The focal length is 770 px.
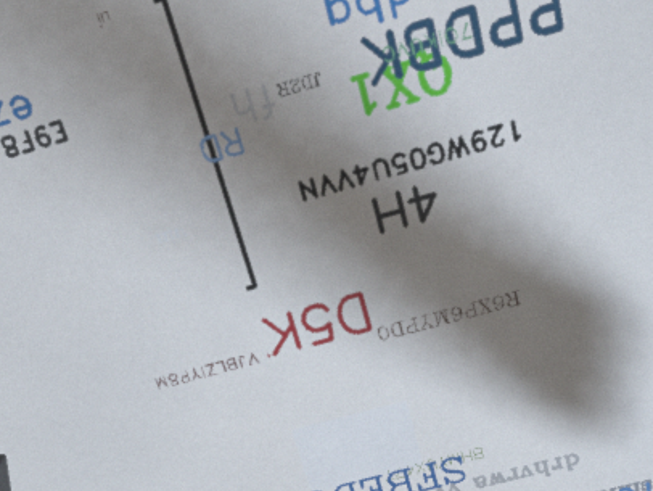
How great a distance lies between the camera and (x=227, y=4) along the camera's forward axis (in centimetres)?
9.9

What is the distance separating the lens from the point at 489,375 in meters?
0.113

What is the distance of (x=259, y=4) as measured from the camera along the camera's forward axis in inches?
3.91

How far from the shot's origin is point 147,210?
0.105 m

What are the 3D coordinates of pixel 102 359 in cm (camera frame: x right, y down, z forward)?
(-3.3, 1.7, 11.1)

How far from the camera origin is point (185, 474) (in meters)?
0.116

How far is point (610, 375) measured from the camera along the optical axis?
11.4 centimetres

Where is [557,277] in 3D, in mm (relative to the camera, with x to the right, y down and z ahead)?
(33, 5, 110)

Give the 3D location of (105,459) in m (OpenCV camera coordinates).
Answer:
(-0.034, 0.033, 0.115)

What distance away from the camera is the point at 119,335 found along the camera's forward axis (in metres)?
0.110

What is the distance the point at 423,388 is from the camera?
114mm

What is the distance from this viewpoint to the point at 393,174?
105 millimetres
